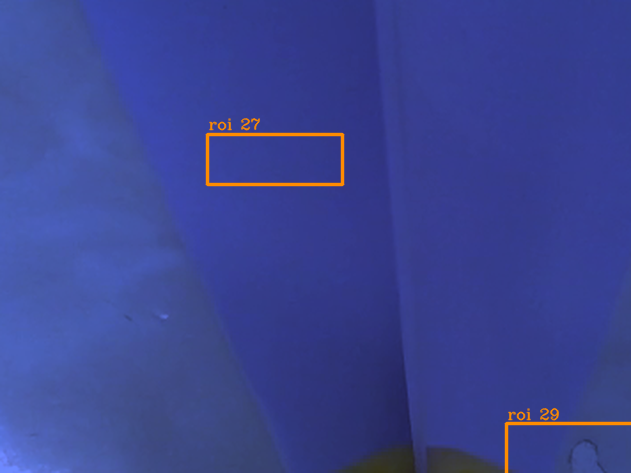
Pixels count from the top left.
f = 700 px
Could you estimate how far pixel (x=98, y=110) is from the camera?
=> The z-distance from the camera to pixel (x=98, y=110) is 11 cm.
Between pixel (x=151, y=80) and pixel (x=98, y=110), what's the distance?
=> Between pixel (x=151, y=80) and pixel (x=98, y=110), the distance is 1 cm.
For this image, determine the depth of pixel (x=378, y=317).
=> Pixel (x=378, y=317) sits 11 cm from the camera.
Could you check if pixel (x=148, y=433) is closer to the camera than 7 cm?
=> no
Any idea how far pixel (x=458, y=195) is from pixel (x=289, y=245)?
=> The 3D distance between pixel (x=458, y=195) and pixel (x=289, y=245) comes to 3 cm.
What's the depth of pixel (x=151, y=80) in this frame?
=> Looking through the camera, pixel (x=151, y=80) is about 11 cm away.
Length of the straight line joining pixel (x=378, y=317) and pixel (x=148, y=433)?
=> The vector from pixel (x=378, y=317) to pixel (x=148, y=433) has a length of 4 cm.
